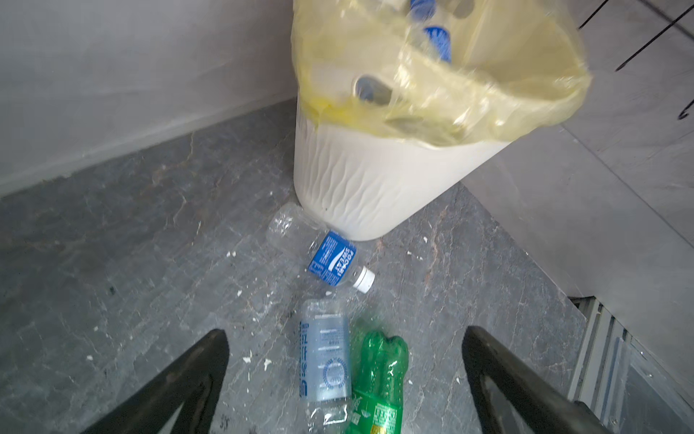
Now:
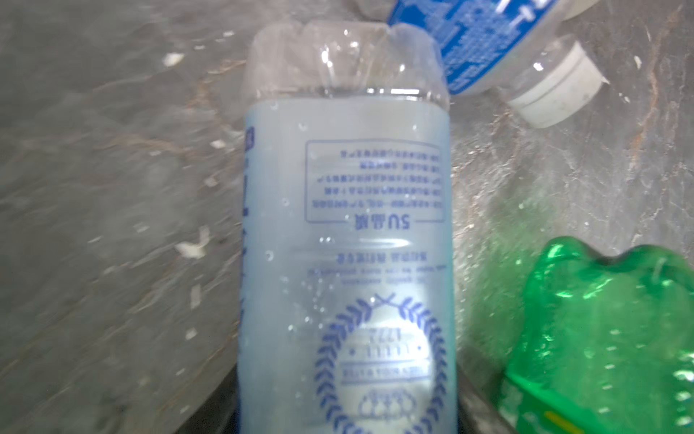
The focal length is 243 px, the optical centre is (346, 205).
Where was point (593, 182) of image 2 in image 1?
[406, 301]
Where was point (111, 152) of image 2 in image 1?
[222, 328]
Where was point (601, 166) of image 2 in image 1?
[410, 293]
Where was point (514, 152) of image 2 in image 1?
[366, 296]
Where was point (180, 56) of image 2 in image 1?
[241, 290]
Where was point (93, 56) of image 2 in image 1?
[216, 297]
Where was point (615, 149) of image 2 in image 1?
[417, 283]
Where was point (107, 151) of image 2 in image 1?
[221, 328]
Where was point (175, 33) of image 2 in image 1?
[239, 282]
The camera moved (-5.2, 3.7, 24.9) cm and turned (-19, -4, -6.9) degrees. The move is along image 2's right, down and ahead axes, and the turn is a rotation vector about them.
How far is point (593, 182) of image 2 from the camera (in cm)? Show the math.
Same point in image 1: (406, 301)
Lens distortion: small
Without the rotation = (406, 301) rotated by (19, 4, 6.9) degrees = (413, 224)
Parallax in x = 413 - 593 = -180 px
Pixels from centre = 413 - 346 = 67 px
Depth = (focal length * move right - pixels from centre * move ahead) / parallax = (243 * (-5.2) - 67 * 24.9) / (-180) = (-1263.6 - 1668.3) / (-180) = -2931.9 / (-180) = 16.3 cm
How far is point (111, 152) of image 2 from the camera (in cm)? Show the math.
Same point in image 1: (222, 328)
Lens distortion: small, but non-square pixels can throw off triangulation
Depth by eye: about 9.5 cm
